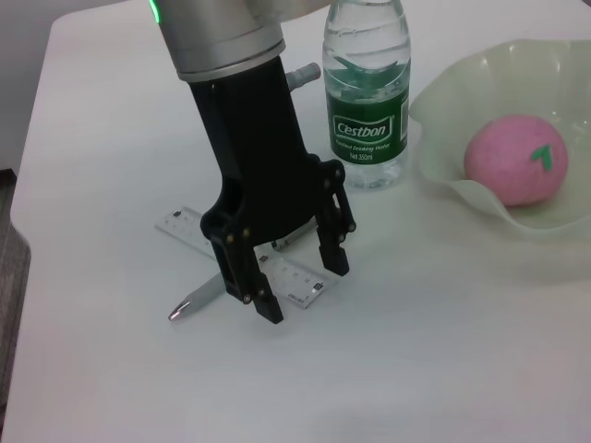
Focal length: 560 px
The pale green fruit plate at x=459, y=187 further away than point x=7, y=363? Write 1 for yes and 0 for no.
0

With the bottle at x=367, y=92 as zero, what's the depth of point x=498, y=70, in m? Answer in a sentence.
From the camera, point x=498, y=70 is more distant than the bottle at x=367, y=92 by 0.078 m.

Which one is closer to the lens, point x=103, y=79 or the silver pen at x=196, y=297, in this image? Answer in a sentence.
Of point x=103, y=79 and the silver pen at x=196, y=297, nearest the camera position is the silver pen at x=196, y=297.

